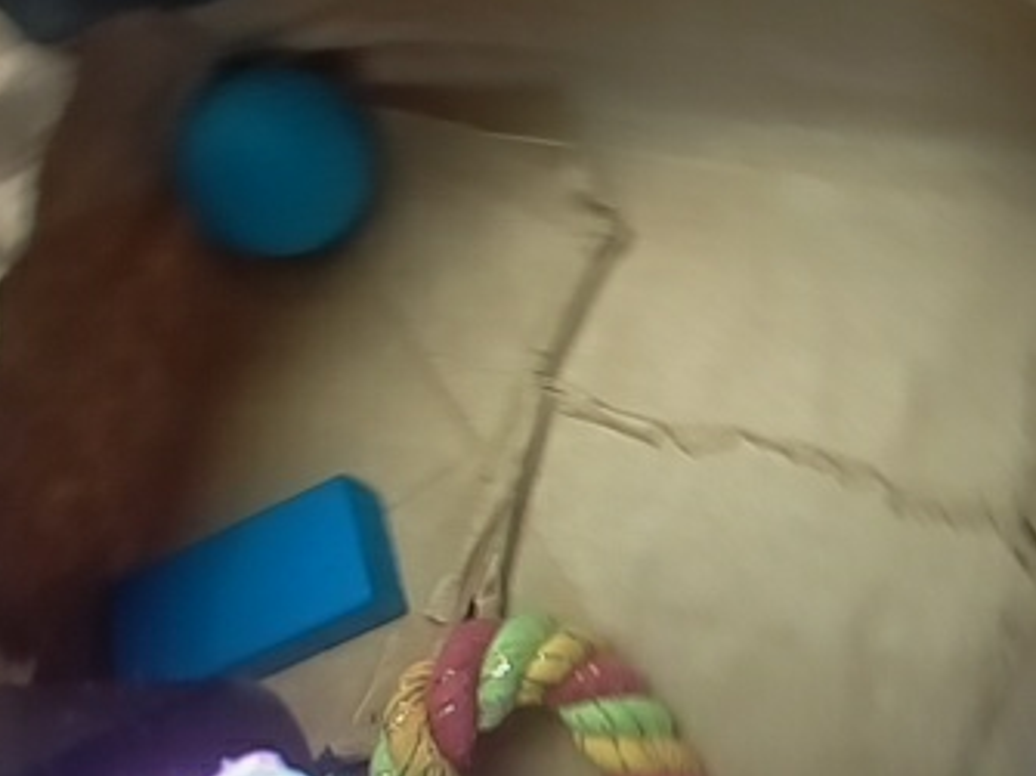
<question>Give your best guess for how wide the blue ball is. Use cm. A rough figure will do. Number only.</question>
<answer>4</answer>
